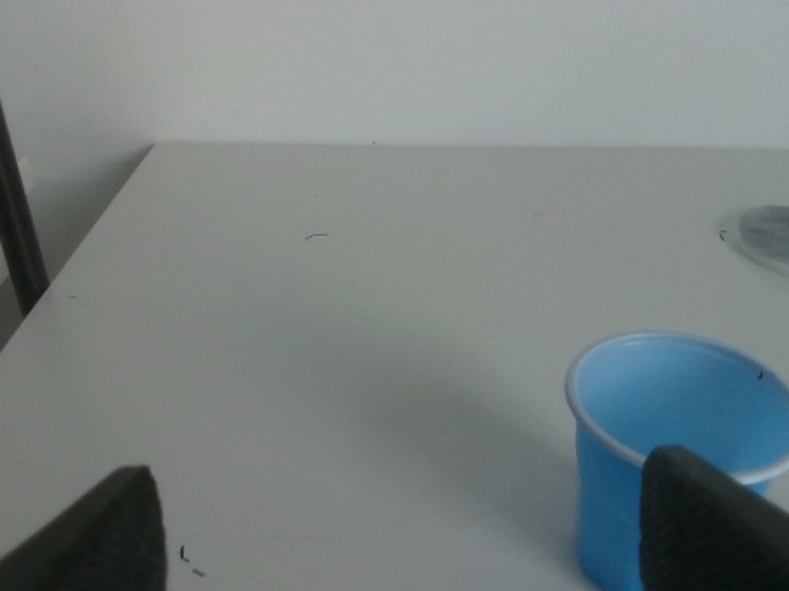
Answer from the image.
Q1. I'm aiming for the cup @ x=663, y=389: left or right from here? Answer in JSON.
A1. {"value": "right"}

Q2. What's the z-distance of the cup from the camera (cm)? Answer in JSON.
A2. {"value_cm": 28.7}

